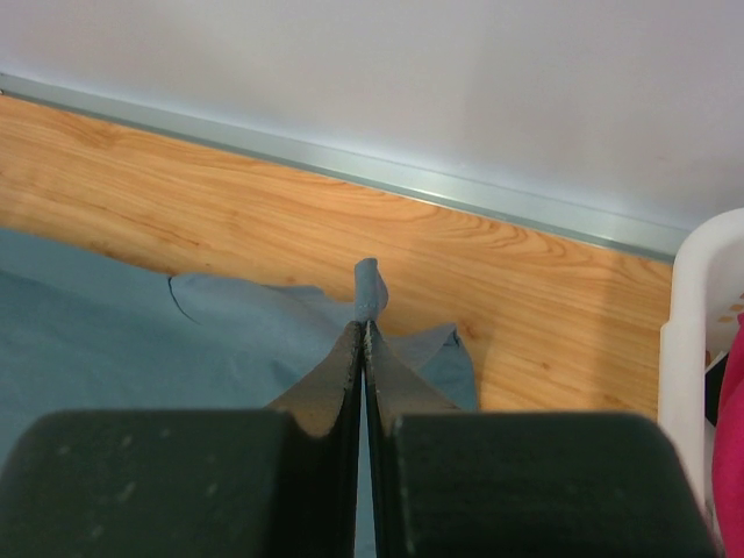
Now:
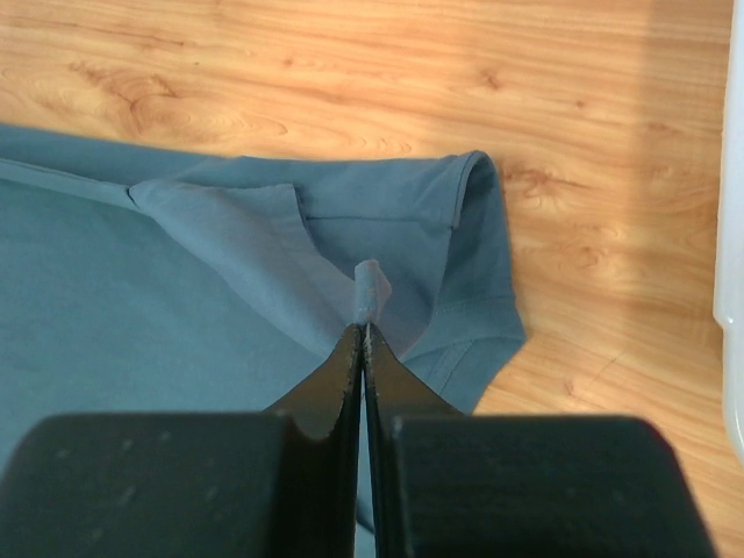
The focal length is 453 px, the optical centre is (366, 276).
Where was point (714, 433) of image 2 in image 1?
out of view
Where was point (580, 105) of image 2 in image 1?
[546, 367]
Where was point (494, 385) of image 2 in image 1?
out of view
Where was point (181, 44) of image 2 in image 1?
[197, 245]
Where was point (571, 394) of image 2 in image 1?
out of view
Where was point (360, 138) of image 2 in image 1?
hidden
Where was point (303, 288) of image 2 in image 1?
hidden
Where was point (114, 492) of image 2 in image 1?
on the gripper
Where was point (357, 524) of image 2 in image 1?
on the gripper
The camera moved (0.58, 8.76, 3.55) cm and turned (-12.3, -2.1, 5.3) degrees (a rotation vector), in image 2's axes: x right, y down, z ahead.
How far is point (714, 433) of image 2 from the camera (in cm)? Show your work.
In image 1: out of view, so can't triangulate
Depth ≈ 23.2 cm
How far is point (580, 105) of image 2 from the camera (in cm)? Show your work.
In image 1: (546, 367)
Lens distortion: small
With the camera's turn undone = (546, 367) rotated by (12.3, 2.1, -5.3) degrees = (566, 252)
Disparity in y = 252 − 105 = 147 px
Pixels from centre = 252 − 276 = -24 px
Depth = (focal length × move down − pixels from centre × move ahead) / disparity = (453 × 8.76 − (-24) × 3.55) / 147 = (3968.28 − (-85.2)) / 147 = 4053.48 / 147 = 27.6 cm
